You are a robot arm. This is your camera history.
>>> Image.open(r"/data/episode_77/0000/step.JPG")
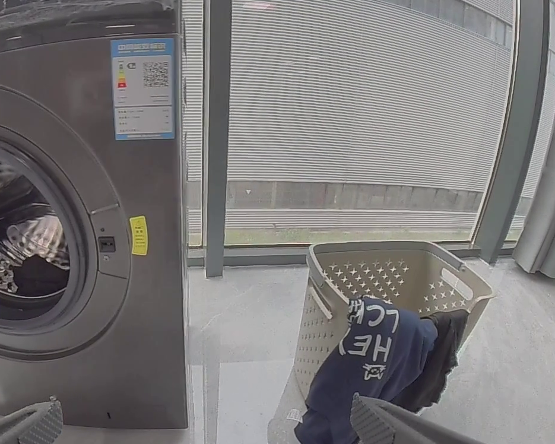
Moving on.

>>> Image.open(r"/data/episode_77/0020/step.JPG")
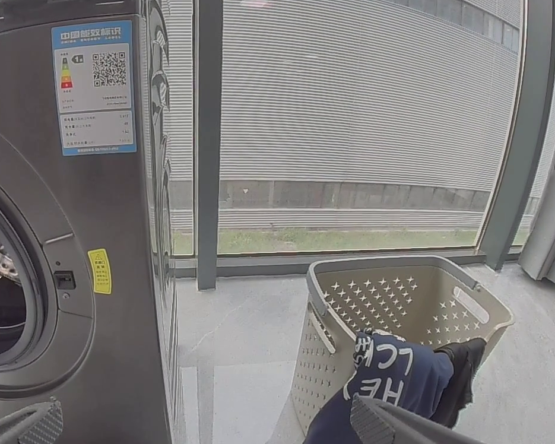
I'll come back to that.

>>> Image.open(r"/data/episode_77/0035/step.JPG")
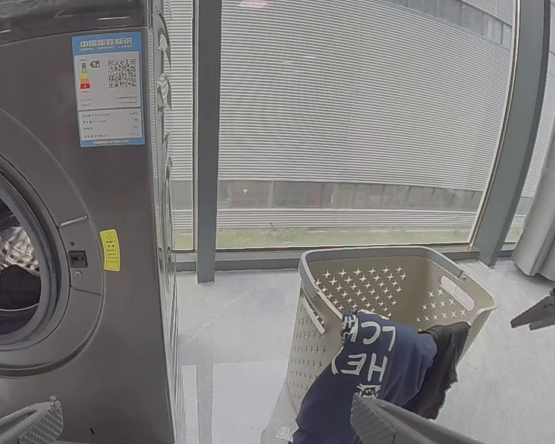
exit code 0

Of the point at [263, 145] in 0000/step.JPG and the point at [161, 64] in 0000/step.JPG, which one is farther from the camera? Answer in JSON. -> {"value": "point at [263, 145] in 0000/step.JPG"}
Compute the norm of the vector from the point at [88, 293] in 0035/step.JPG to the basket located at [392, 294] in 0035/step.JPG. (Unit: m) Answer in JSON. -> {"value_m": 0.71}
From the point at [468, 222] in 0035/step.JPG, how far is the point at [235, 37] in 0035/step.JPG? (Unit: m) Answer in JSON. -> {"value_m": 1.49}
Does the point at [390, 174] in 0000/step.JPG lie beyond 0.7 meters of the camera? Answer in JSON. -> {"value": true}
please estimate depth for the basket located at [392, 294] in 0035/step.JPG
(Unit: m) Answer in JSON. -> {"value_m": 0.79}
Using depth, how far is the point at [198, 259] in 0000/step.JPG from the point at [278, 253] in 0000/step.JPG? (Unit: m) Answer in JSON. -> {"value_m": 0.33}
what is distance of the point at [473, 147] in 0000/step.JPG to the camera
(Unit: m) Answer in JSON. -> {"value_m": 1.49}
